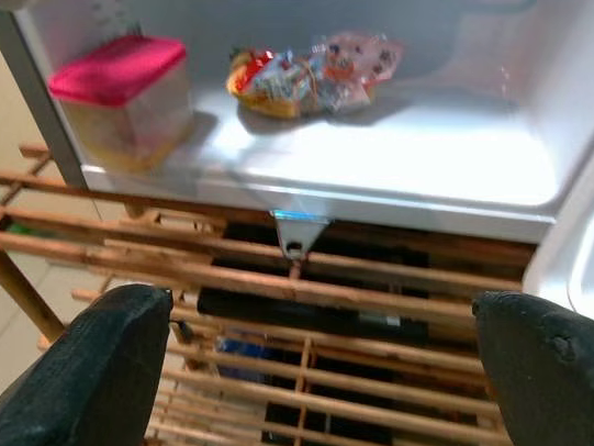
Operator: Could a parallel gripper set to 7 in close around the pink-lidded container at (123, 96)? Yes or no?
Robot: yes
Operator: what depth is the pink-lidded container at (123, 96) at
Report lengths in inches. Roughly is fine. Number only.
Robot: 11
